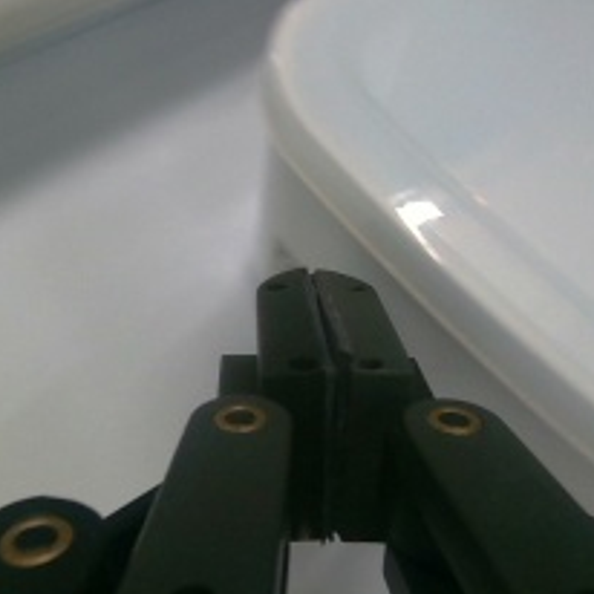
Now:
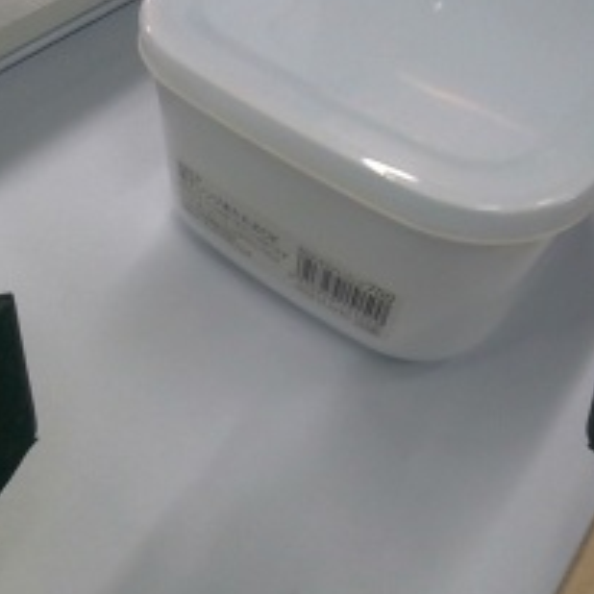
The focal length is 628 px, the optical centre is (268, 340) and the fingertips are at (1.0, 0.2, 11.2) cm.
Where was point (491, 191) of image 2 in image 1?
out of view
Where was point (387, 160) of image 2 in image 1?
[568, 349]
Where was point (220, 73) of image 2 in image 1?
[360, 168]
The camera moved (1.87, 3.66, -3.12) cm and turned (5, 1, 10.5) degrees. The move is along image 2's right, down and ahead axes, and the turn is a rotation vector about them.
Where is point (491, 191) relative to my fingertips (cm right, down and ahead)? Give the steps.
Match in image 1: out of view, so can't triangulate
Depth by eye: about 11.8 cm
Right of the camera = (x - centre x) * depth / focal length = (491 - 268) * 11.8 / 628 = 4.2 cm
Down from the camera = (y - centre y) * depth / focal length = (191 - 340) * 11.8 / 628 = -2.8 cm
From the fingertips = (right, down, depth) - fingertips = (4.2, -2.8, 11.8) - (1.0, 0.2, 11.2) = (3.2, -3.0, 0.6) cm
If I closed now, would that point be between the fingertips? no
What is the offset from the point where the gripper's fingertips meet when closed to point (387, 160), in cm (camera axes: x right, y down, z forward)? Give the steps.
Match in image 1: (568, 349)
Lens distortion: small
With the camera's turn undone = (568, 349) rotated by (-5, -1, -10.5) degrees = (557, 350)
Parallax in y = 350 - 160 = 190 px
Pixels from centre = 350 - 340 = 10 px
Depth = (focal length * move down - pixels from centre * move ahead) / parallax = (628 * 3.66 - 10 * (-3.12)) / 190 = (2298.48 - (-31.2)) / 190 = 2329.68 / 190 = 12.3 cm
Right of the camera = (x - centre x) * depth / focal length = (387 - 268) * 12.3 / 628 = 2.3 cm
Down from the camera = (y - centre y) * depth / focal length = (160 - 340) * 12.3 / 628 = -3.5 cm
From the fingertips = (right, down, depth) - fingertips = (2.3, -3.5, 12.3) - (1.0, 0.2, 11.2) = (1.3, -3.7, 1.1) cm
If I closed now, would that point be between the fingertips? no
